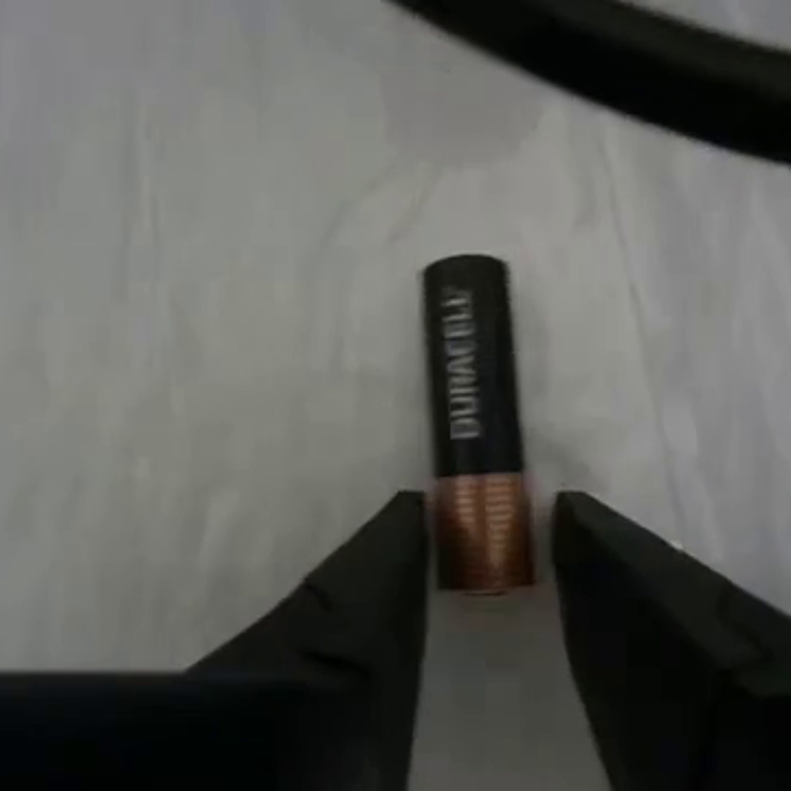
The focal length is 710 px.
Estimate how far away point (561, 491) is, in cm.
11.1
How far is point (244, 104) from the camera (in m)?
0.122
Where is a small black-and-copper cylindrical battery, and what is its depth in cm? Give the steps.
Position in the image: (482, 495)
Edges: (463, 255), (487, 591)
Span in pixels = sqrt((487 - 463)^2 + (591 - 255)^2) = 337 px
Physical span: about 4.8 cm
Depth = focal length * physical span / span in pixels = 710 * 4.8 / 337 = 10.1 cm
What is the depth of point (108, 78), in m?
0.124
